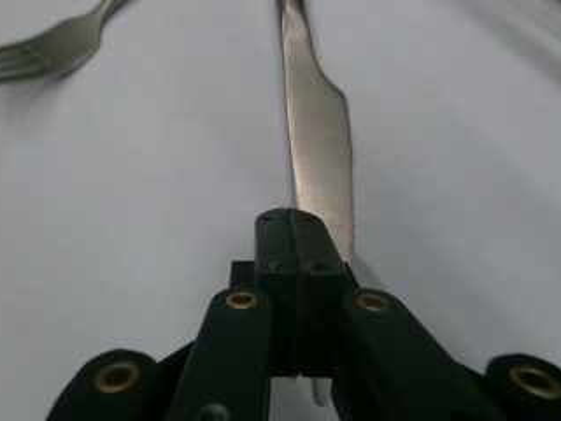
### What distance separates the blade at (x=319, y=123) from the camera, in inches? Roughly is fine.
5 in.

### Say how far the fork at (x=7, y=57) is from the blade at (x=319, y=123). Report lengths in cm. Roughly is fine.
approx 12 cm

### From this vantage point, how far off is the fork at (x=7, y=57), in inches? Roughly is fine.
The depth is 5 in.

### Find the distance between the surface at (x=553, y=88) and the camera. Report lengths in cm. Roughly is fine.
About 13 cm from the camera.

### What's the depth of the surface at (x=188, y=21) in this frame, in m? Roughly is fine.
Its depth is about 0.14 m.

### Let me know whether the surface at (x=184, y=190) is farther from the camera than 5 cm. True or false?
true

